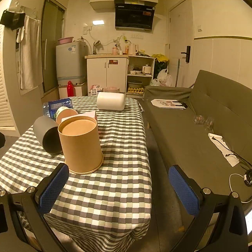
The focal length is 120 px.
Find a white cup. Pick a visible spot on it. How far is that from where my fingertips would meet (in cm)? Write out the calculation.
Where the fingertips would meet: pixel (120, 163), depth ≈ 12.9 cm
White cup: pixel (111, 101), depth ≈ 43.3 cm
Ahead = object depth - fingertip depth = 43.3 - 12.9 = 30.4 cm
Right of the fingertips ≈ -3.1 cm
Down from the fingertips ≈ -13.9 cm
Distance = sqrt(ahead^2 + right^2 + down^2) = sqrt(30.4^2 + (-3.1)^2 + (-13.9)^2) = 33.6 cm
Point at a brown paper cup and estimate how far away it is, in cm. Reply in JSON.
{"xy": [80, 145], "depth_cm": 18.6}
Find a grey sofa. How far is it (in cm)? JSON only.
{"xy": [184, 132], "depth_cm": 71.2}
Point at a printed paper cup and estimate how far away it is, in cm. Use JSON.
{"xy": [65, 113], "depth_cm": 30.9}
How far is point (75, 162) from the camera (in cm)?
20.1
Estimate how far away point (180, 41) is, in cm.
132.2
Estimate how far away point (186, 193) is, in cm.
6.7
